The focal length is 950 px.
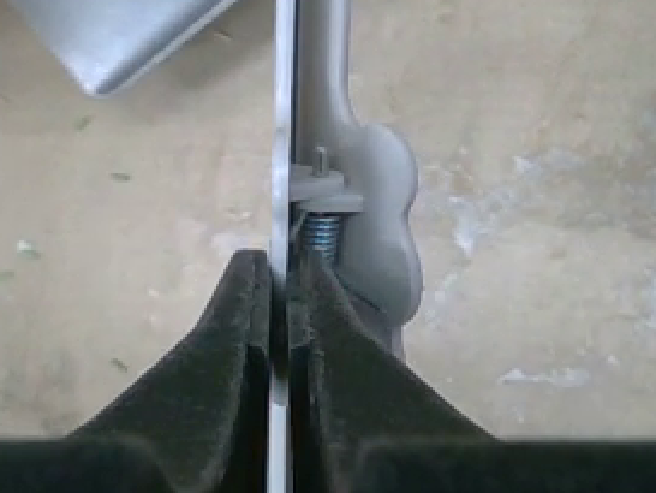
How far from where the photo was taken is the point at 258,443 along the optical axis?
83mm

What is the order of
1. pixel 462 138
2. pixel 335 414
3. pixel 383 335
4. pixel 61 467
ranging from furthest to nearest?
1. pixel 462 138
2. pixel 383 335
3. pixel 335 414
4. pixel 61 467

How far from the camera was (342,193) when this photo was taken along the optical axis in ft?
0.489

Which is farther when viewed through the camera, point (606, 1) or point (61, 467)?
point (606, 1)

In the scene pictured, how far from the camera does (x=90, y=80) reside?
273 mm

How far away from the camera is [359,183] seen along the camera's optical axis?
14.8 centimetres

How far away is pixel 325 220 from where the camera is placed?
0.148 m

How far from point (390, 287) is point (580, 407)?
0.156 m

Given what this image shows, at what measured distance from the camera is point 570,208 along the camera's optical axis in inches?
10.54

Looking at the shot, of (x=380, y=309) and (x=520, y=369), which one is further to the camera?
(x=520, y=369)

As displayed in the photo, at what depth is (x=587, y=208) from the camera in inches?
10.48

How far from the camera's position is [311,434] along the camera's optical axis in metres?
0.080

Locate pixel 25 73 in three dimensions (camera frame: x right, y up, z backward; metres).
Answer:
(-0.104, 0.060, -0.317)

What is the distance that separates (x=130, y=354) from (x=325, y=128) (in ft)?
0.658

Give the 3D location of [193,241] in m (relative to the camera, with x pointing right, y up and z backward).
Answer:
(-0.045, 0.002, -0.312)

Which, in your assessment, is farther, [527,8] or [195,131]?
[195,131]

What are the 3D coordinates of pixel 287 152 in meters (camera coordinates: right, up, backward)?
(-0.007, 0.015, -0.148)

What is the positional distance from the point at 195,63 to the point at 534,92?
105 mm

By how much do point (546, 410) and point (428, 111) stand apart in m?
0.094

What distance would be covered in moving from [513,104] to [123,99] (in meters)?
0.126

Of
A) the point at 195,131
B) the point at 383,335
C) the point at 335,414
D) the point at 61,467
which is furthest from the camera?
the point at 195,131

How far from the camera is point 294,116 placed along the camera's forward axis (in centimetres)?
15.3

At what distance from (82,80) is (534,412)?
166mm
